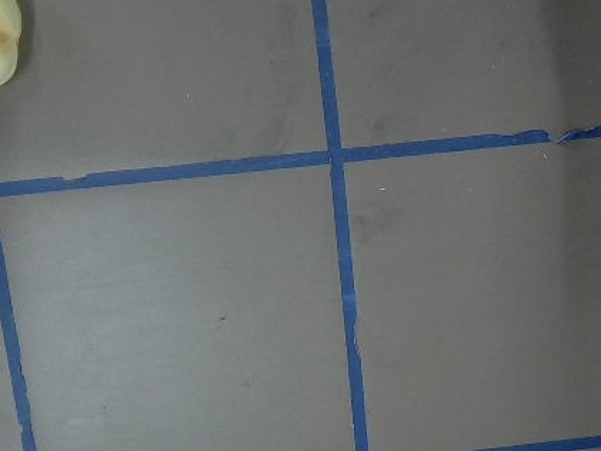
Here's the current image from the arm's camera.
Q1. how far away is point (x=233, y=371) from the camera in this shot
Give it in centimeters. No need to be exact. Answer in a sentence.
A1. The image puts point (x=233, y=371) at a depth of 50 cm.

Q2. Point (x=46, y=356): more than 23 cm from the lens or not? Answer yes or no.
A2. Yes.

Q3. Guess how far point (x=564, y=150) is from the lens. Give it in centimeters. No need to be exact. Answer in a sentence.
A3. Point (x=564, y=150) appears at a camera distance of 46 cm.

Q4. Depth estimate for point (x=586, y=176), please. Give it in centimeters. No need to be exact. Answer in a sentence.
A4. The scene depth at point (x=586, y=176) is 46 cm.

